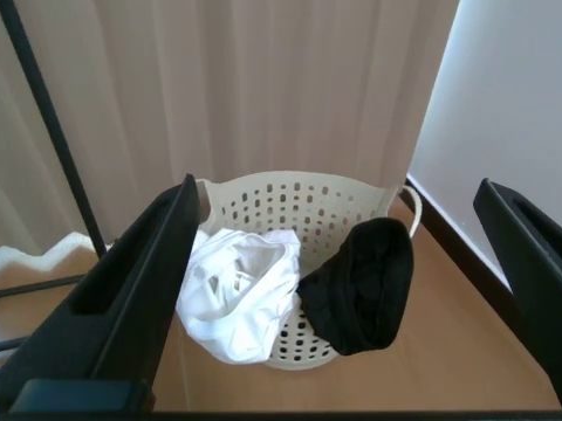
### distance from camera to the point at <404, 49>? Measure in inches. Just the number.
40.1

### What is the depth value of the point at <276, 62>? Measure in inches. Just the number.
36.8

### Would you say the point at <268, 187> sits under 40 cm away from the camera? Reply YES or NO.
NO

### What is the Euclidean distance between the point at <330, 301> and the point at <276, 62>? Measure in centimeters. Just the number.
60.6

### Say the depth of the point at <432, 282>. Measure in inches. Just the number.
42.8

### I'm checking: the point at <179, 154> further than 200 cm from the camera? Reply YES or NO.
NO

